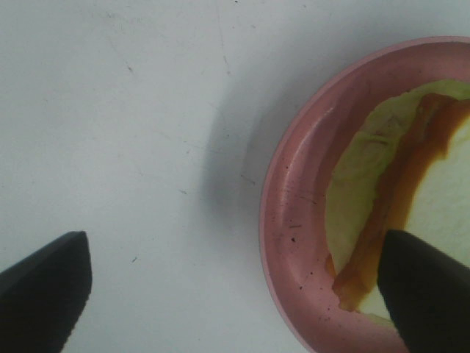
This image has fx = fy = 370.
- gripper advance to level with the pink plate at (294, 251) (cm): 9.6
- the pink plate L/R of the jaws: right
